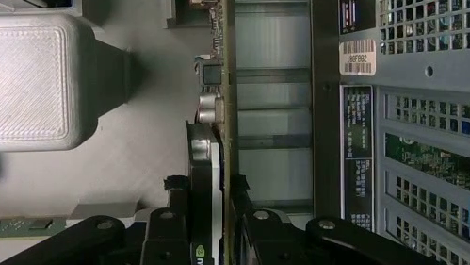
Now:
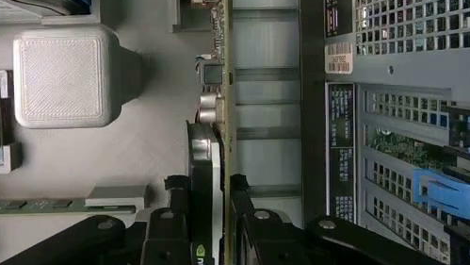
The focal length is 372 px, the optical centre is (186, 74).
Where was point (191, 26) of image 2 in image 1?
[188, 22]
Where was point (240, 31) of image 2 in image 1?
[243, 27]
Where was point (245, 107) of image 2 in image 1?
[248, 112]
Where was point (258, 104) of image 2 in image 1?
[263, 109]
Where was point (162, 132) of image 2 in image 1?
[155, 141]
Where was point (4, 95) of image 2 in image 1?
out of view
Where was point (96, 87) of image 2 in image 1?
[60, 95]
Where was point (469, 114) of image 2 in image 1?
out of view
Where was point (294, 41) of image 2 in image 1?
[303, 39]
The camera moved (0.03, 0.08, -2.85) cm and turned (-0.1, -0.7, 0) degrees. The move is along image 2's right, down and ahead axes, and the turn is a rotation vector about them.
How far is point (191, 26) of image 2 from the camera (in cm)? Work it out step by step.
Same point in image 1: (188, 22)
Lens distortion: small
Corrected for the turn = (188, 22) rotated by (0.1, 0.7, 0) degrees = (193, 21)
Parallax in y = 21 - 26 = -5 px, too small to triangulate
Estimated depth ~ 24.0 cm
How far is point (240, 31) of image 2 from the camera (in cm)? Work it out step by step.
Same point in image 1: (243, 27)
Lens distortion: small
Corrected for the turn = (243, 27) rotated by (0.1, 0.7, 0) degrees = (248, 26)
Parallax in x = 248 - 240 = 8 px, too small to triangulate
Estimated depth ~ 25.0 cm
